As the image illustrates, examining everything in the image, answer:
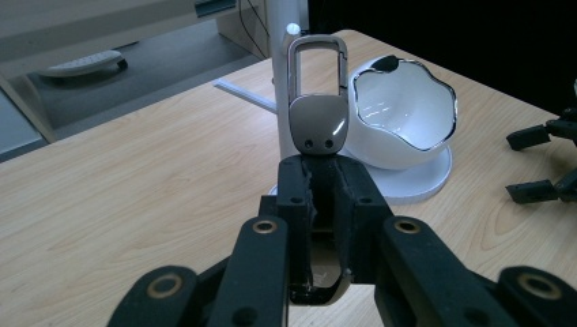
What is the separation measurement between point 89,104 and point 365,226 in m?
1.775

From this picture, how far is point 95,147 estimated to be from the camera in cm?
40.9

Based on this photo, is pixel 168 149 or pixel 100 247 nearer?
pixel 100 247

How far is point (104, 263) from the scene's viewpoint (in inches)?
11.49

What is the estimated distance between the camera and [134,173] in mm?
375

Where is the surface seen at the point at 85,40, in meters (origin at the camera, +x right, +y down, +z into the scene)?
(-0.812, -0.492, 1.167)

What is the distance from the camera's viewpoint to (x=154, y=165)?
0.384 metres

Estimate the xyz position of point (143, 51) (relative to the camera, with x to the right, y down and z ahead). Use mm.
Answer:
(-926, -718, 1873)

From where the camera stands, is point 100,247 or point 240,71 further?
point 240,71

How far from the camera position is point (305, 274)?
0.271 ft

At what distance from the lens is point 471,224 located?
0.317 metres

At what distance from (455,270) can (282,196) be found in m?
0.045

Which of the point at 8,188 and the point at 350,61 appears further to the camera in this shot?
the point at 350,61

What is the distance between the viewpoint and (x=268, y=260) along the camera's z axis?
6.2cm

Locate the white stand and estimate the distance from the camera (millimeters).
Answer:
[408,184], 338 millimeters

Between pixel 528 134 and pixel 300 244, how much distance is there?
0.423 meters

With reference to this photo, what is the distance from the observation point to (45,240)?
0.311m

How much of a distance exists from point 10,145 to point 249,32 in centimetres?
125.7
